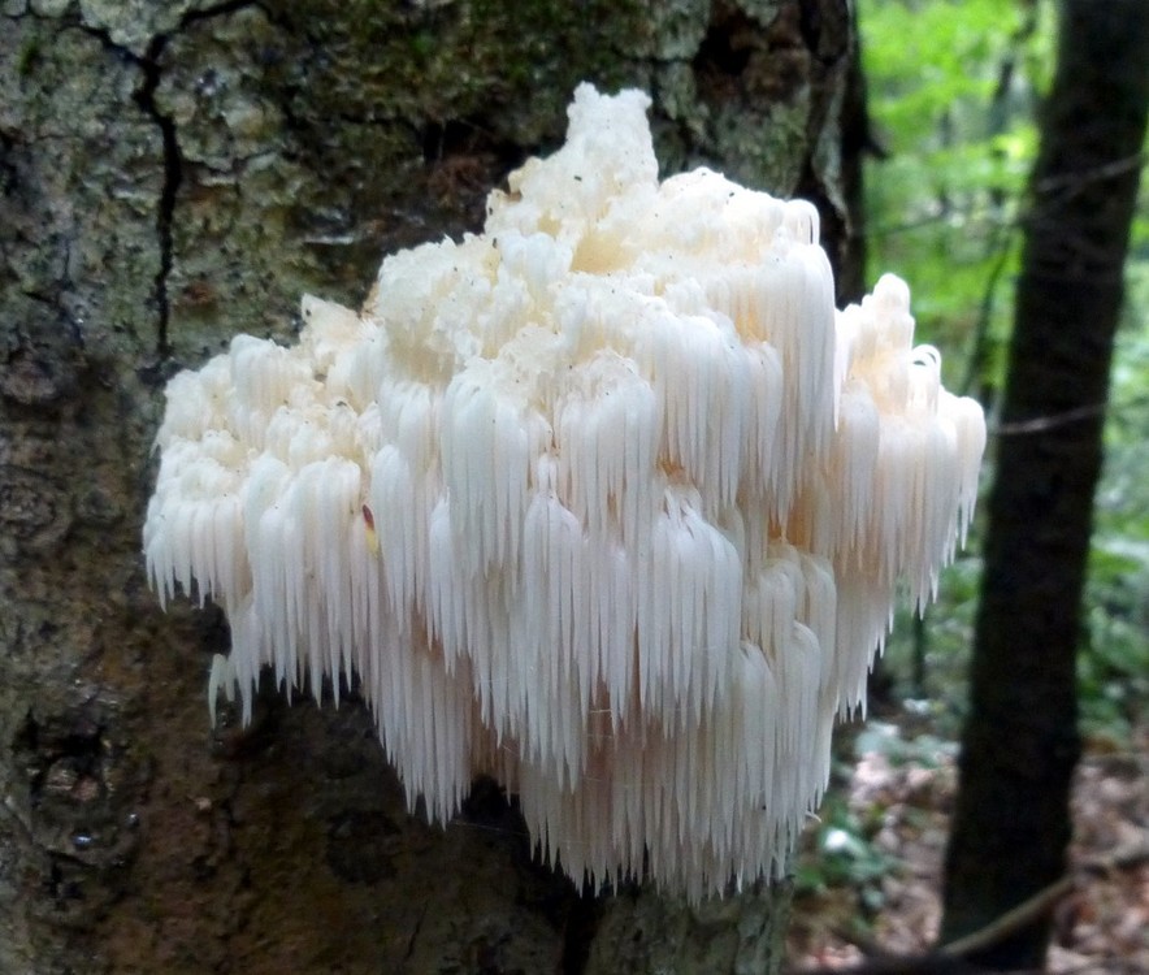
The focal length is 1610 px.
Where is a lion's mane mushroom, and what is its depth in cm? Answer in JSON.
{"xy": [580, 507], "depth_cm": 43.1}
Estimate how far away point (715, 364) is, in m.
0.43
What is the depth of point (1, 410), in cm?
50.4
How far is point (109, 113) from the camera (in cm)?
49.4
